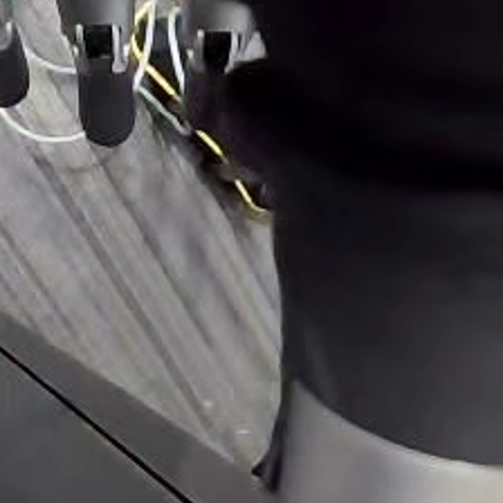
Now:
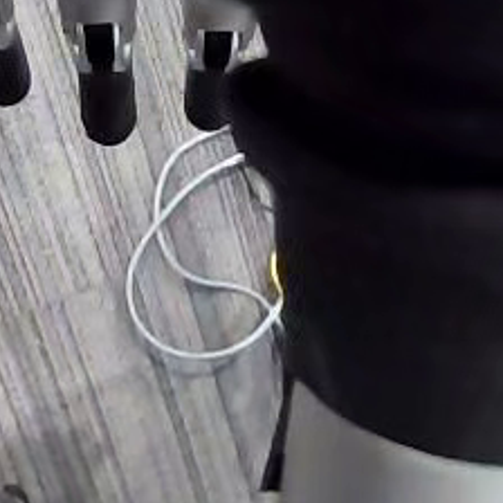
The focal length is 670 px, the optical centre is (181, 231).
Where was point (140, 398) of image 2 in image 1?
[35, 201]
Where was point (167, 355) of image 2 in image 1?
[47, 148]
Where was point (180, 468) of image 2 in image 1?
[91, 256]
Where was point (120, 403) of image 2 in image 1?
[15, 209]
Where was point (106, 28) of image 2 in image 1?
on the gripper
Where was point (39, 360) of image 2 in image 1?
out of view
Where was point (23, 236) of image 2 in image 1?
out of view
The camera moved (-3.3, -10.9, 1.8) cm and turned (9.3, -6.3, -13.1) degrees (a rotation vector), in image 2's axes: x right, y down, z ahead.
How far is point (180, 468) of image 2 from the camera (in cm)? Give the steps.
In image 1: (91, 256)
Lens distortion: small
With the camera's turn undone = (91, 256) rotated by (-9.3, 6.3, 13.1) degrees = (148, 352)
Parallax in y = 352 - 468 = -116 px
Pixels from centre = 352 - 231 = 121 px
Depth = (focal length × move down - pixels from centre × move ahead) / parallax = (670 × (-10.9) - 121 × 1.8) / (-116) = (-7303 - 217.8) / (-116) = -7520.8 / (-116) = 64.8 cm
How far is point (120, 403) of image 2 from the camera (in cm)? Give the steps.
In image 1: (15, 209)
Lens distortion: small
With the camera's turn undone = (15, 209) rotated by (-9.3, 6.3, 13.1) degrees = (87, 288)
Parallax in y = 288 - 403 = -115 px
Pixels from centre = 288 - 231 = 57 px
Depth = (focal length × move down - pixels from centre × move ahead) / parallax = (670 × (-10.9) - 57 × 1.8) / (-115) = (-7303 - 102.6) / (-115) = -7405.6 / (-115) = 64.4 cm
